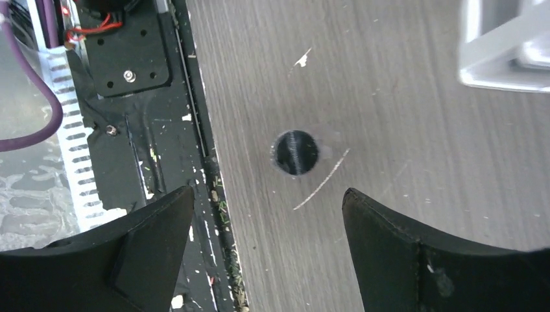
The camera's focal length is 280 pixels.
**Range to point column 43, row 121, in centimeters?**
Looks like 26.0 centimeters.

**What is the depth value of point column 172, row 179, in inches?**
About 10.5 inches from the camera.

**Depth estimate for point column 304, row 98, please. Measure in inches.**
It's 10.7 inches away.

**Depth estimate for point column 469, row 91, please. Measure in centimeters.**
Maybe 27.7 centimeters.

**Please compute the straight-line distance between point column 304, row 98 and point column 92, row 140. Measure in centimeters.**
20.5 centimeters or so.

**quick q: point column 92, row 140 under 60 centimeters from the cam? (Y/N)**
Y

